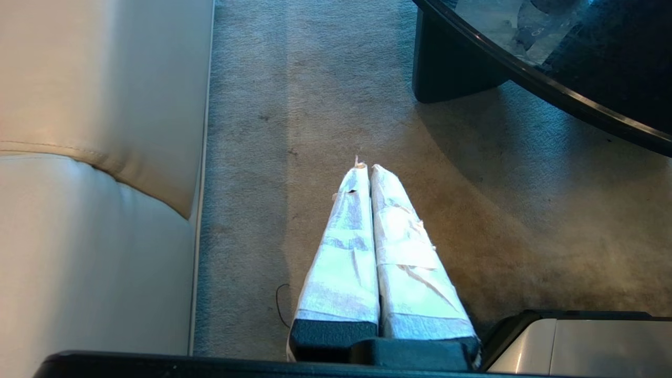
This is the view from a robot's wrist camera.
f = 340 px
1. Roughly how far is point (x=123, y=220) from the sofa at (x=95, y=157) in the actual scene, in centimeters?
about 6.7 cm
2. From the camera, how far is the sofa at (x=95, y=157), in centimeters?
about 31.4 cm
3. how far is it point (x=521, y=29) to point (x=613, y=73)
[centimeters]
about 8.5 cm
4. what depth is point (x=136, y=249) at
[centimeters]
about 35.8 cm
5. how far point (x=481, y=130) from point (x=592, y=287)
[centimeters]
about 37.8 cm
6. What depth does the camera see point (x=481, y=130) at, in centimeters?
about 75.3 cm
